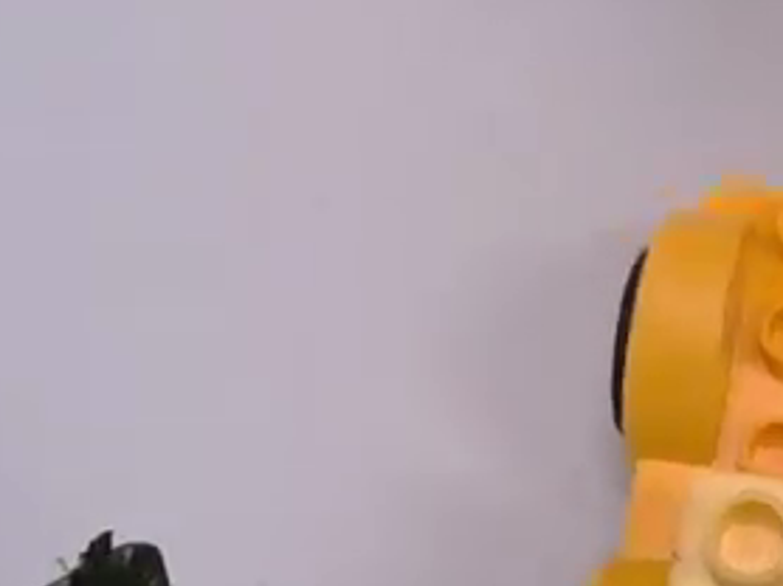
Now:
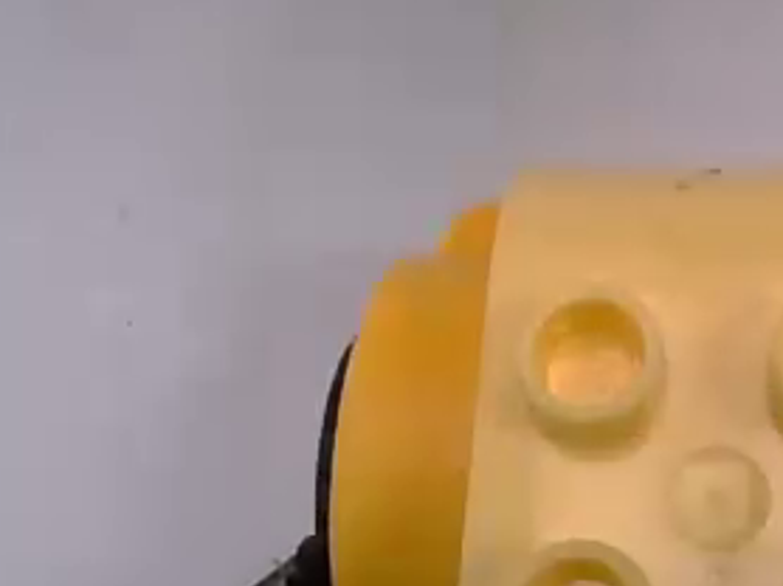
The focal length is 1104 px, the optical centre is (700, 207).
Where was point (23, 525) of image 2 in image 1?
[343, 391]
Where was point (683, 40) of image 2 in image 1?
out of view
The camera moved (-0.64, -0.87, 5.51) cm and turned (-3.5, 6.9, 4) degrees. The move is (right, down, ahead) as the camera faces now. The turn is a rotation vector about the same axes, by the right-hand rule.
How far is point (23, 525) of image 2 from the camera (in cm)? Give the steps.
Same point in image 1: (343, 391)
Lens distortion: too large to triangulate
Estimated depth ~ 10.6 cm
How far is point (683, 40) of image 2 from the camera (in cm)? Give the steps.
Same point in image 1: out of view, so can't triangulate
Estimated depth ~ 13.3 cm
